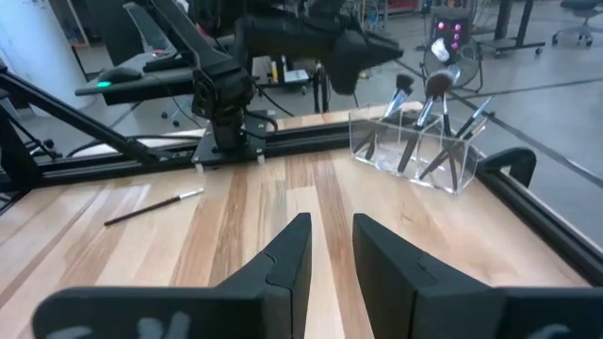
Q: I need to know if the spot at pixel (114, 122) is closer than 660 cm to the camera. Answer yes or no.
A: Yes
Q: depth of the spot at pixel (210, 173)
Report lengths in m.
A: Roughly 0.514 m
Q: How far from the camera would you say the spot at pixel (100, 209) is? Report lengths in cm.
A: Roughly 45.7 cm
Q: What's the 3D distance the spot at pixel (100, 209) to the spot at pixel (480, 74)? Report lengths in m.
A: Roughly 3.657 m
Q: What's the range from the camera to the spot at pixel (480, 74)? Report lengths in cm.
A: Roughly 319.5 cm
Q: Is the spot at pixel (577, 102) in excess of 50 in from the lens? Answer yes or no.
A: Yes
